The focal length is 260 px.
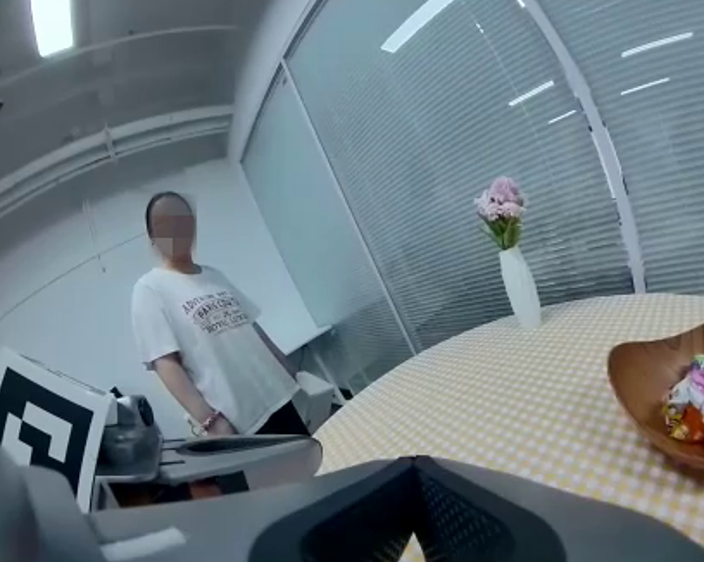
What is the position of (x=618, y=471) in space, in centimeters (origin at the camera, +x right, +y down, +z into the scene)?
(26.1, 18.7, 12.6)

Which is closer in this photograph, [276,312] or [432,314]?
[432,314]

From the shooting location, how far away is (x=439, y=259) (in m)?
1.039

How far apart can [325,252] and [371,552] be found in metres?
1.678

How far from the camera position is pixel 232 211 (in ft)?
7.341

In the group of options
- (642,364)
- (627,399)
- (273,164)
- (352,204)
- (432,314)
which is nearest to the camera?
(627,399)

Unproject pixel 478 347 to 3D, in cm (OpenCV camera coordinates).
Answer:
(31.4, 16.2, 58.2)

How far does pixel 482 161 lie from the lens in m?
0.769

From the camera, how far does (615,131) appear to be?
424mm

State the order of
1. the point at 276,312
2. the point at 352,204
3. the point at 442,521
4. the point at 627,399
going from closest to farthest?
the point at 442,521 < the point at 627,399 < the point at 352,204 < the point at 276,312

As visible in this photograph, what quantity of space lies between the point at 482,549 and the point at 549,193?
2.847 ft

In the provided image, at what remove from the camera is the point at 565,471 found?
6.72 inches

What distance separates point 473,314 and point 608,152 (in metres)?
0.749

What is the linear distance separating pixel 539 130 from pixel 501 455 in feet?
2.738

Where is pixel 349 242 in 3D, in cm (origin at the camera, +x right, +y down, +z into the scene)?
(-1.7, -21.2, 147.2)

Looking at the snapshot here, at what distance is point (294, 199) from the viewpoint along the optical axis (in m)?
1.781

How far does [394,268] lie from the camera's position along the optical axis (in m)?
1.270

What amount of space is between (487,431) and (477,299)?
0.732 meters

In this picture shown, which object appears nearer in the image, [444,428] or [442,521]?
[442,521]

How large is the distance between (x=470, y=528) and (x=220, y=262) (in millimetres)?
2339

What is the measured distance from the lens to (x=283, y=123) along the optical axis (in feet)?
5.164

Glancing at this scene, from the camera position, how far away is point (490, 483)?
2.38 inches

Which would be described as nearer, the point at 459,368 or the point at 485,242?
the point at 459,368
